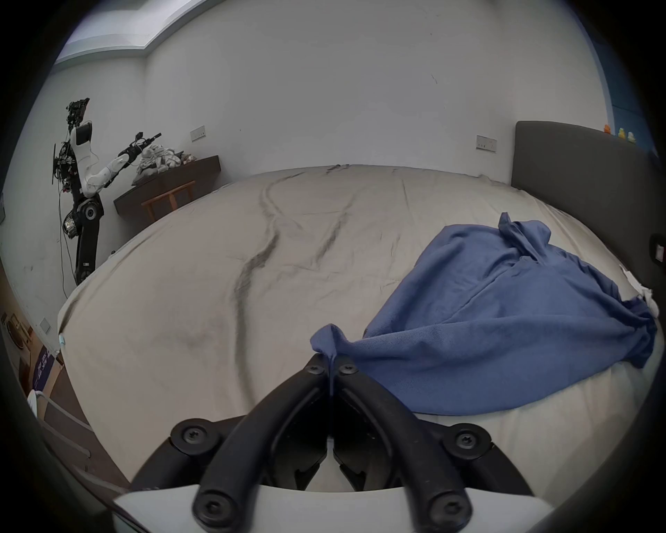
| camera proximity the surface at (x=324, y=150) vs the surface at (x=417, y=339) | The surface at (x=417, y=339) |
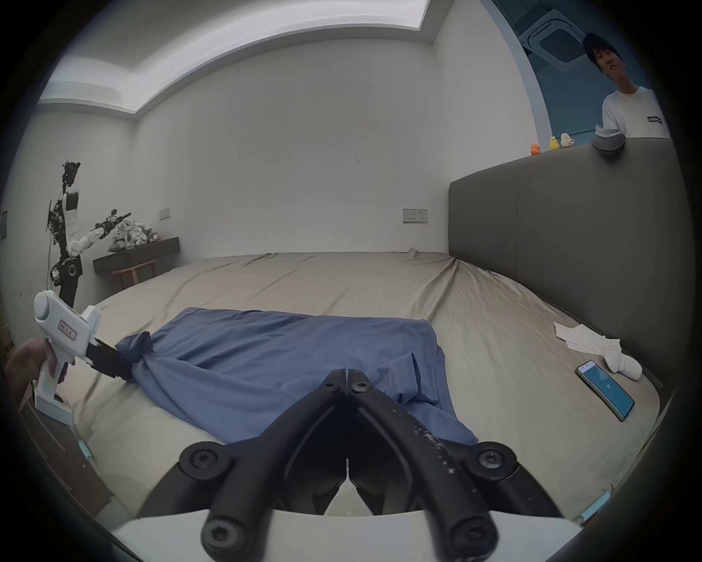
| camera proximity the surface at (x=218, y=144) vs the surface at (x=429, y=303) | The surface at (x=429, y=303) |
